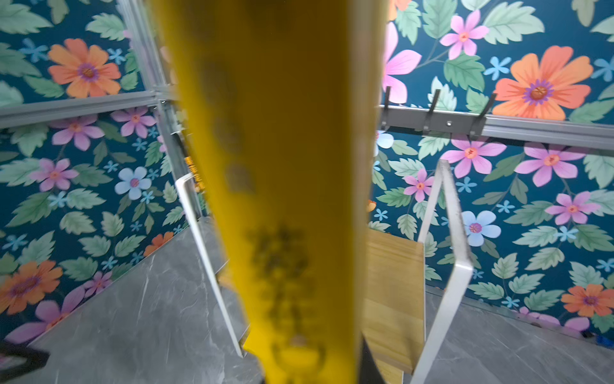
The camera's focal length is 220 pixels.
the surface at column 561, row 81 ↔ the surface at column 464, row 200 distance (cm)	23.0
which farther the surface at column 531, row 305 or the surface at column 543, row 44	surface at column 531, row 305
the surface at column 464, row 200 observed depth (cm)	46.2
the surface at column 561, row 81 distance to camera (cm)	32.8
the surface at column 92, row 86 distance to camera (cm)	49.3
depth to the surface at column 491, row 293 (cm)	52.2
the surface at column 432, row 129 depth value (cm)	38.8
